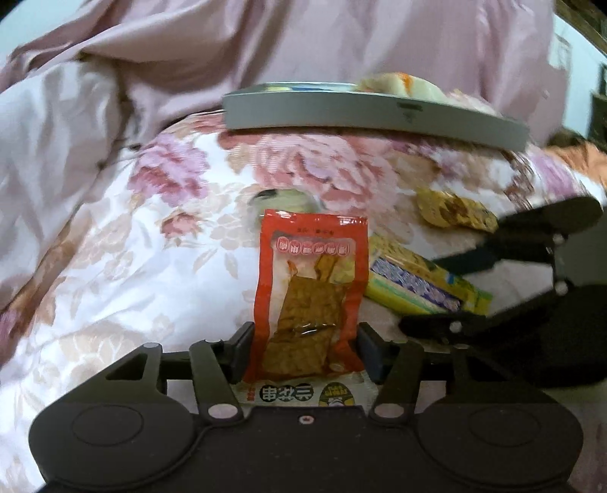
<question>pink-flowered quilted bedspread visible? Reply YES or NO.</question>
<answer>YES</answer>
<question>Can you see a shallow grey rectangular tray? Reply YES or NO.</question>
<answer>YES</answer>
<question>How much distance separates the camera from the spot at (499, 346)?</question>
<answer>103 mm</answer>
